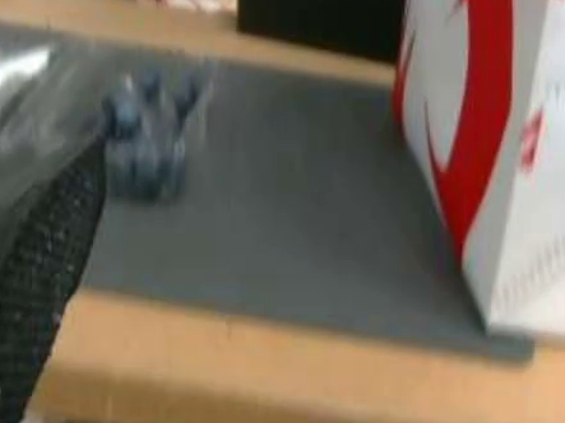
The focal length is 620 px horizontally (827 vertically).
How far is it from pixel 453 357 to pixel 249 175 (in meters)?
0.19

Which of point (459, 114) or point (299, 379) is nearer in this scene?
point (299, 379)

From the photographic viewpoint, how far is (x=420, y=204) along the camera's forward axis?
16.36 inches

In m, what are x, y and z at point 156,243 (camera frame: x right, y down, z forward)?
(-0.070, 0.013, 0.345)

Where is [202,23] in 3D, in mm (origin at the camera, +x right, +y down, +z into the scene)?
(-105, -183, 790)

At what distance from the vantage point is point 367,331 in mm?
296

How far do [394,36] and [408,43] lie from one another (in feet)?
0.92

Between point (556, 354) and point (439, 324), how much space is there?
0.184 ft

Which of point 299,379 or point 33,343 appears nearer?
point 33,343

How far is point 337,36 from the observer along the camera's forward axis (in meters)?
0.74

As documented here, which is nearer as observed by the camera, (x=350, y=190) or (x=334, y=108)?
(x=350, y=190)

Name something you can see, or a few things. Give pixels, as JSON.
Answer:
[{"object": "container", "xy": [78, 114]}]

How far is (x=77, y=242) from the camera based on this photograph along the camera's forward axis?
4.27 inches

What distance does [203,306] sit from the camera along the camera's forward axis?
30.3 cm

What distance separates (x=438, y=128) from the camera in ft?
1.22

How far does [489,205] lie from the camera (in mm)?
301

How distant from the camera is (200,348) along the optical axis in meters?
0.28
